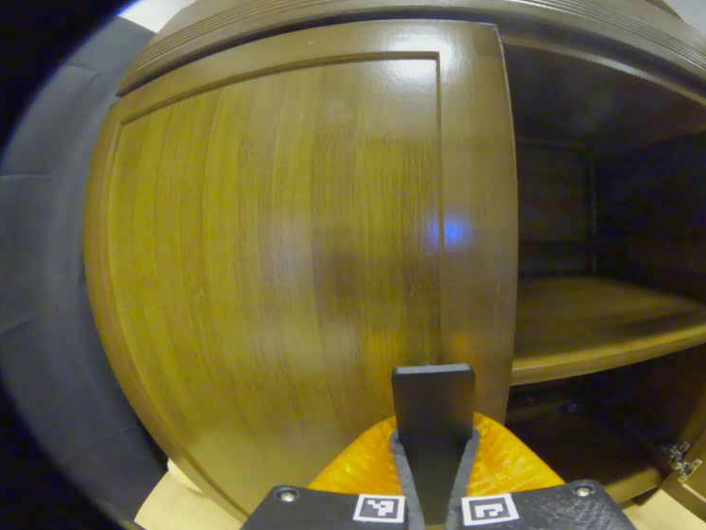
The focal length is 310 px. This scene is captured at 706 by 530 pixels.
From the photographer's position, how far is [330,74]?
13.7cm

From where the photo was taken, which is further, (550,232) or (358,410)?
(550,232)

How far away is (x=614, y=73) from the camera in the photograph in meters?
0.113

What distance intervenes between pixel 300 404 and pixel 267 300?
7.2cm

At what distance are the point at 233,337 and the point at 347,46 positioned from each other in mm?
196

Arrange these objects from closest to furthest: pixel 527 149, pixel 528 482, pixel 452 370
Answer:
1. pixel 528 482
2. pixel 452 370
3. pixel 527 149

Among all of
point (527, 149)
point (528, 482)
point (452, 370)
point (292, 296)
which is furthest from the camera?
point (527, 149)

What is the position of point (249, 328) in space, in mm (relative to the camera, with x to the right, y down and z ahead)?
(-59, 39, 161)

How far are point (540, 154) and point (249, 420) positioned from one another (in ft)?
1.946

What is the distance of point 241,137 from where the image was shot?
14.8 centimetres

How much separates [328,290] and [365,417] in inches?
3.44

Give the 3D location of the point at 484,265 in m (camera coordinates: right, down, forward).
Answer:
(0.061, 0.000, 0.133)

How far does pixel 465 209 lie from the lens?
132 mm

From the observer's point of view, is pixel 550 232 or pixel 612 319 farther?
pixel 550 232

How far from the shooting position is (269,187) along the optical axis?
14.9cm

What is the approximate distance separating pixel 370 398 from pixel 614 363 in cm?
16.4

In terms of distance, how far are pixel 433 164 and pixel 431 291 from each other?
0.070m

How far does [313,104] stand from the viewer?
0.461 feet

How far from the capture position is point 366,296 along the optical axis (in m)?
0.148

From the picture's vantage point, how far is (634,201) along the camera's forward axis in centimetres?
30.8

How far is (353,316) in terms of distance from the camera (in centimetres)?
15.1

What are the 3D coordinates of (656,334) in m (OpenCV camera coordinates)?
(0.233, 0.064, 0.144)
